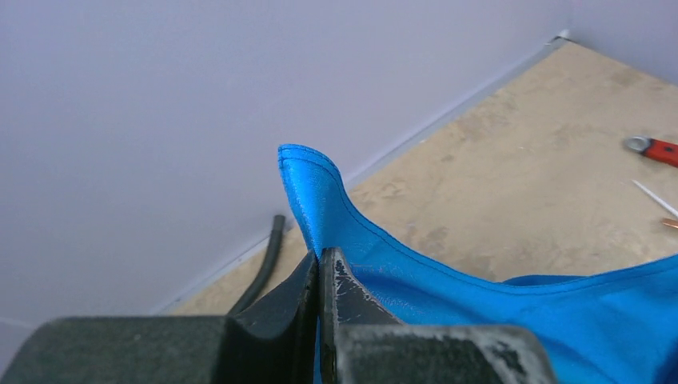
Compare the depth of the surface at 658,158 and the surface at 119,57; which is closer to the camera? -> surface at 119,57
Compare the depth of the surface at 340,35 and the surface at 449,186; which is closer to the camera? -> surface at 340,35
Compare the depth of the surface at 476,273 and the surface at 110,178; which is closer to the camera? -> surface at 110,178
